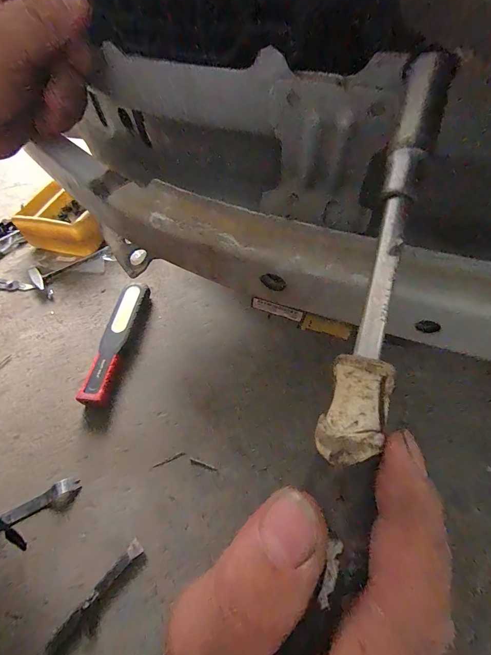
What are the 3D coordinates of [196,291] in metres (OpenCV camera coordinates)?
(-0.121, -0.088, 0.774)

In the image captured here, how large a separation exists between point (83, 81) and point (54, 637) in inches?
25.99

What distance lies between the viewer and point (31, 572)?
49.9cm

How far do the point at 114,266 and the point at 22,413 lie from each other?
39.9 cm

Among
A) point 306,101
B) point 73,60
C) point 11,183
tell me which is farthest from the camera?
point 11,183

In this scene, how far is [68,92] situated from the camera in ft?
0.634

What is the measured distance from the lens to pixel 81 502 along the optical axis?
552 mm

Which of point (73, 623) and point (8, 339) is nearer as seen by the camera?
point (73, 623)

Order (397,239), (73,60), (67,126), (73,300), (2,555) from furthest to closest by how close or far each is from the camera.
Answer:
(73,300) > (2,555) > (67,126) > (73,60) > (397,239)

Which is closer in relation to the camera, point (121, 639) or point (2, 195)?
point (121, 639)

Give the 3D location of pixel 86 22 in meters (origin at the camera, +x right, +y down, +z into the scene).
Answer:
(-0.085, -0.163, 0.167)

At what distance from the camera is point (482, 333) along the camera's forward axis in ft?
0.440

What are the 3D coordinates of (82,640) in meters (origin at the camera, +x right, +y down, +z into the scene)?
(-0.226, 0.434, 0.445)

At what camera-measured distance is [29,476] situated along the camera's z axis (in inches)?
22.46

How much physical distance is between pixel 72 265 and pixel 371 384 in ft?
2.984

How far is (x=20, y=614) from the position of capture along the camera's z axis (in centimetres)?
46.9

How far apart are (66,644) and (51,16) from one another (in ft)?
2.219

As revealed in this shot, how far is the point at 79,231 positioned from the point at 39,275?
0.489ft

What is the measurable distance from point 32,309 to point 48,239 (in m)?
0.193

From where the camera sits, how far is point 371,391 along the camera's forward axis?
0.092 meters

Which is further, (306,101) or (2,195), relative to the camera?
(2,195)

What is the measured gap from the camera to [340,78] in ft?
0.480

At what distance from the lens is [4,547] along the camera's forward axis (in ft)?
1.686
